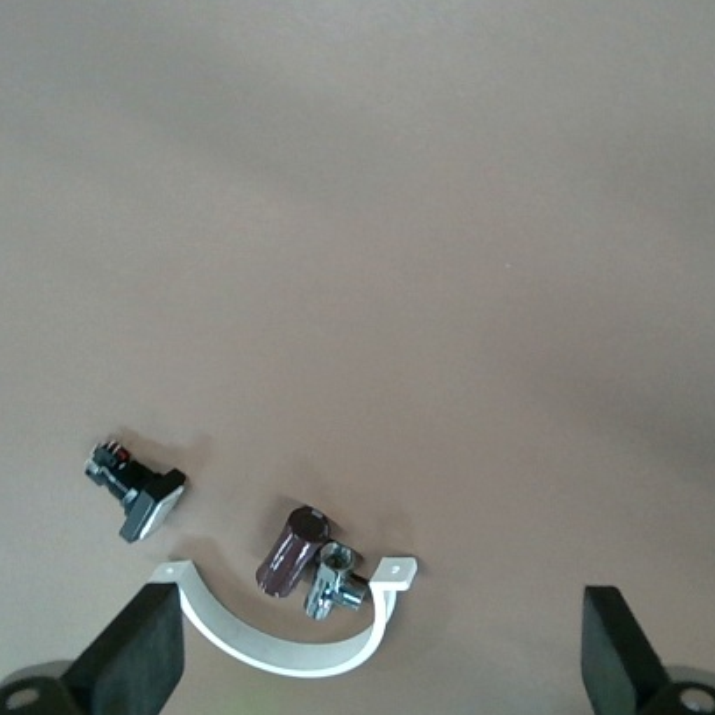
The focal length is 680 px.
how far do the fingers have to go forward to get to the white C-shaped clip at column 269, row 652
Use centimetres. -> Estimated 32.6 centimetres.
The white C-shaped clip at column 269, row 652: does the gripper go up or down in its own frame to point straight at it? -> Move the gripper down.
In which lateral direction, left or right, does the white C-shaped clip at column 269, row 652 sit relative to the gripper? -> Left, no doubt.
